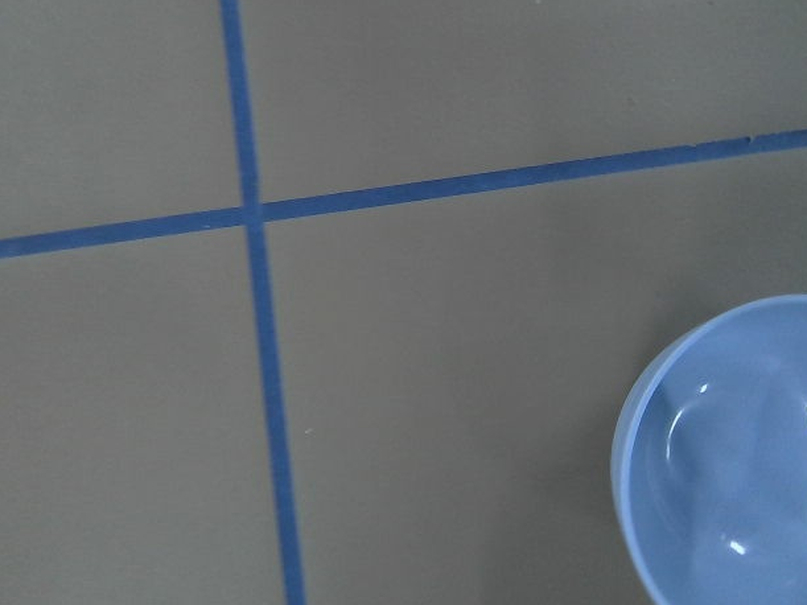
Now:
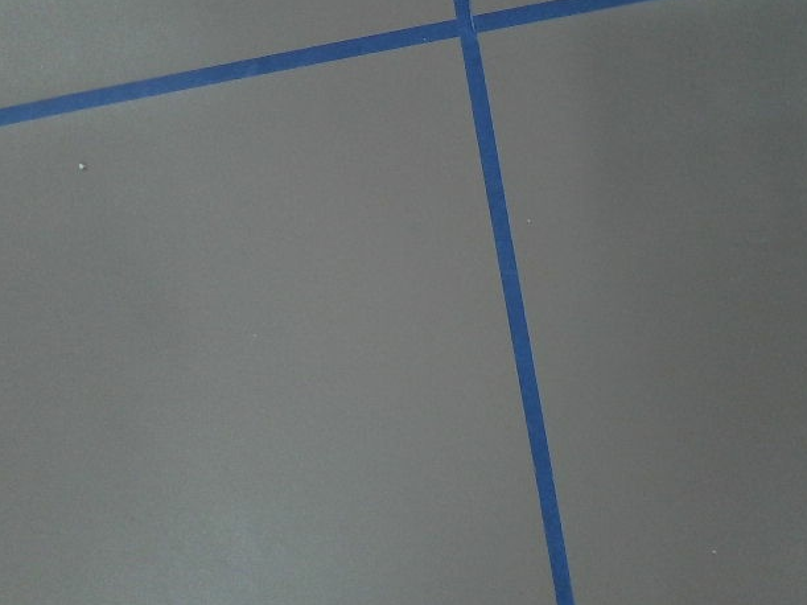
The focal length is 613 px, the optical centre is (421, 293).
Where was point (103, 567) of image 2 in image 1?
out of view
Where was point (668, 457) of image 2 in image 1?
out of view
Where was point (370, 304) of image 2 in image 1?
[28, 536]
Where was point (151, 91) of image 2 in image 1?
out of view
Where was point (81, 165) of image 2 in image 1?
out of view
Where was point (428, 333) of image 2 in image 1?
[99, 583]
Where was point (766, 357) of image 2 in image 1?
out of view
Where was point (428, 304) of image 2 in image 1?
[104, 544]
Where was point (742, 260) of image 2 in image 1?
[506, 525]
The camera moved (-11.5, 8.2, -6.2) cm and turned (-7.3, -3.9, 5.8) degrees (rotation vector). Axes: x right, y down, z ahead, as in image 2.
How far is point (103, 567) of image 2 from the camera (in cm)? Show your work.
In image 1: out of view, so can't triangulate
Depth ~ 37.2 cm
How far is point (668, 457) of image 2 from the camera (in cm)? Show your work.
In image 1: out of view, so can't triangulate
Depth ~ 35.2 cm
